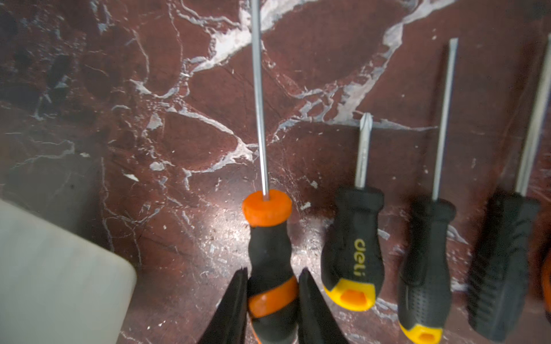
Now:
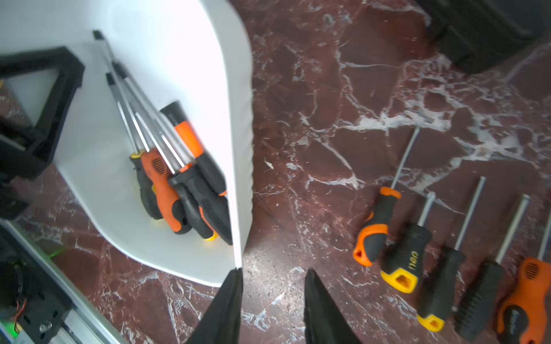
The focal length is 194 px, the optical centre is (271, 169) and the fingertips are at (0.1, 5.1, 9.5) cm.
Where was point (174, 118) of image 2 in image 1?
out of view
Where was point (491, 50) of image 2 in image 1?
out of view
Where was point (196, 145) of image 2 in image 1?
out of view
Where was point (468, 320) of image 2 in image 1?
[485, 308]
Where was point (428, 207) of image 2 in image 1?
[365, 147]
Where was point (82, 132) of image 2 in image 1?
out of view
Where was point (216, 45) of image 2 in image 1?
out of view
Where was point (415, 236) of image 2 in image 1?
[354, 210]
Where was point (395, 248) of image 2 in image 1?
[333, 237]
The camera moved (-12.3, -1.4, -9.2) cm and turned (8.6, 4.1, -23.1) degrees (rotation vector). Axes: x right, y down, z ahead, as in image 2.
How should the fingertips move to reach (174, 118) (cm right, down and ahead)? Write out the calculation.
Match in image 1: out of view, so can't triangulate
Depth by eye ~ 17.5 cm
Right of the camera ~ -8.7 cm
Down from the camera ~ -4.3 cm
From the fingertips = (right, down, depth) - fingertips = (-8.7, -4.3, 17.5) - (0.1, 5.1, 9.5) = (-8.8, -9.4, 8.0) cm
Would the fingertips close on that exact spot? no
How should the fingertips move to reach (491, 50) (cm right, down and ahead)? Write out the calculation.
Match in image 1: out of view, so can't triangulate
Depth by eye ~ 17.0 cm
Right of the camera ~ 19.5 cm
Down from the camera ~ -9.8 cm
From the fingertips = (right, down, depth) - fingertips = (19.5, -9.8, 17.0) - (0.1, 5.1, 9.5) = (19.4, -14.9, 7.5) cm
Would the fingertips close on that exact spot? no
